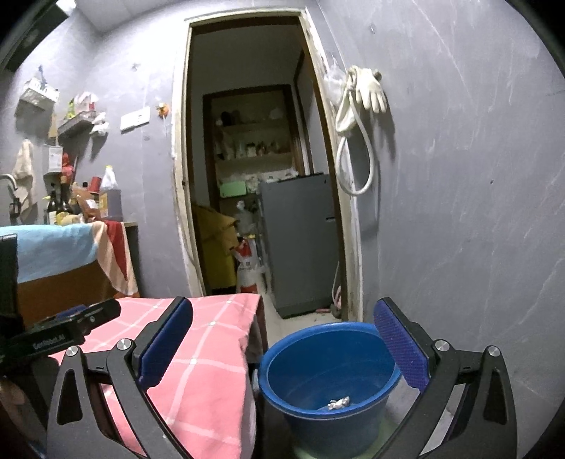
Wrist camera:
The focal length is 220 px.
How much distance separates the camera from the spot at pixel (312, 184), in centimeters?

127.1 centimeters.

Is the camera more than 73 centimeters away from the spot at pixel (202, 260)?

Yes.

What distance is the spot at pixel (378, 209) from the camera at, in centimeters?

88.0 centimeters.

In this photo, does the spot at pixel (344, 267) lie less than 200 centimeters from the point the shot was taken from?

Yes.

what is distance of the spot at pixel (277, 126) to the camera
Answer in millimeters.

2082 millimeters.

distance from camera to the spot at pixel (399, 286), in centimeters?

76.3 centimeters.

